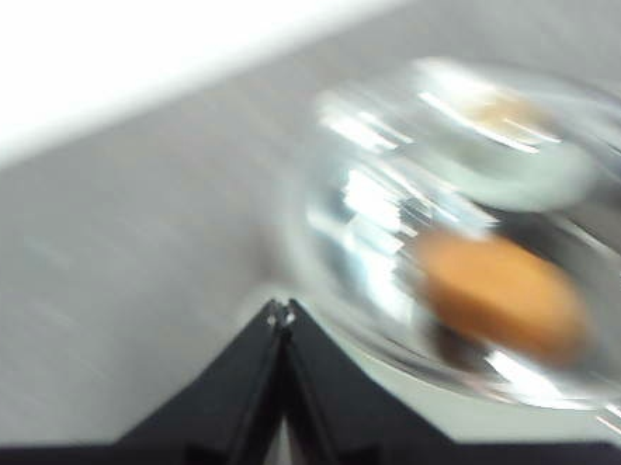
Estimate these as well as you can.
Operator: Need depth of the potato seen at x=503, y=294 from the camera.
Robot: ~0.365 m
Operator: Say which is more distant from the camera: the surface at x=614, y=58 or the lid seen at x=382, y=219.
Robot: the surface at x=614, y=58
Operator: What depth would a depth sensor at the camera report for the surface at x=262, y=3?
Robot: ~0.774 m
Operator: From where this photo was taken, how far away is the surface at x=70, y=288?
Robot: ~0.534 m
Operator: What's the distance from my viewpoint to the surface at x=579, y=360?
Robot: ~0.402 m
Operator: the depth at the surface at x=564, y=4?
Robot: ~0.757 m
Operator: From the camera, how far is the surface at x=236, y=364?
Robot: ~0.100 m
